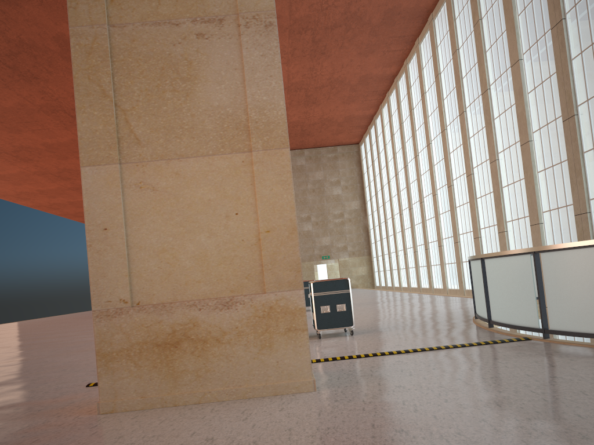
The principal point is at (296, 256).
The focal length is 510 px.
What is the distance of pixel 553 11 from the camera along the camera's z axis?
18.8 metres

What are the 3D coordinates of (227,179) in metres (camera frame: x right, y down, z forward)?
(-1.01, -1.12, 7.45)

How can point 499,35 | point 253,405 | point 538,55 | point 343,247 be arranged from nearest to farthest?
point 253,405
point 538,55
point 499,35
point 343,247

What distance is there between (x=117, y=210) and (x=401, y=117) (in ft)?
123

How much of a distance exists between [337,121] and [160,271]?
47.7m

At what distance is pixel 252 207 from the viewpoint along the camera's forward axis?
7443mm

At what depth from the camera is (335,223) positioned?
61.8 meters

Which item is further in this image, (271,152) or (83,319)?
(83,319)

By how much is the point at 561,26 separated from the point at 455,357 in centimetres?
1541

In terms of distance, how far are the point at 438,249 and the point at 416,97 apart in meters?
11.4

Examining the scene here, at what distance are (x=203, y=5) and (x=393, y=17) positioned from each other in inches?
1096

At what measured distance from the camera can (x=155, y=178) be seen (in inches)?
292

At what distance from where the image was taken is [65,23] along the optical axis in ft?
95.0

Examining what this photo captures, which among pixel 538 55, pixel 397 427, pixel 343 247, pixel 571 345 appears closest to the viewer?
pixel 397 427

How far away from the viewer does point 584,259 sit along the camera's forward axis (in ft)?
28.4

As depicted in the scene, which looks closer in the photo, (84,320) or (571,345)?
(571,345)

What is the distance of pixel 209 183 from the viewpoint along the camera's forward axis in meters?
7.44

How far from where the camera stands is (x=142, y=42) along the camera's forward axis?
296 inches

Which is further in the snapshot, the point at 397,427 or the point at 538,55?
the point at 538,55

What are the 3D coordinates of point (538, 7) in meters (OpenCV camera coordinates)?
(9.45, -9.73, 20.08)

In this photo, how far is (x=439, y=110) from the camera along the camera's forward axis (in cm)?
3217

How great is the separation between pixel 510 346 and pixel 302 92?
3748cm

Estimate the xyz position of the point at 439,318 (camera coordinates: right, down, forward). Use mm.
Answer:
(4322, 1910, 15580)
